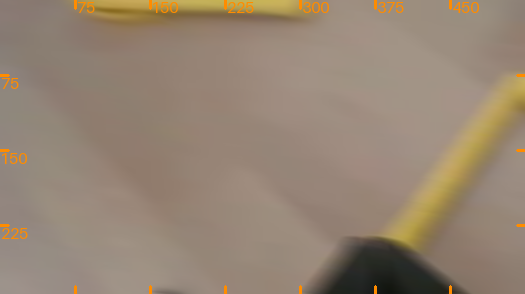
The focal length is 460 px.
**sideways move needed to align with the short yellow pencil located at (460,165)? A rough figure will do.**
Maybe 42 mm to the right.

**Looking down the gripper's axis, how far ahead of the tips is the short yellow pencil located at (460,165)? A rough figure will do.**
About 79 mm.

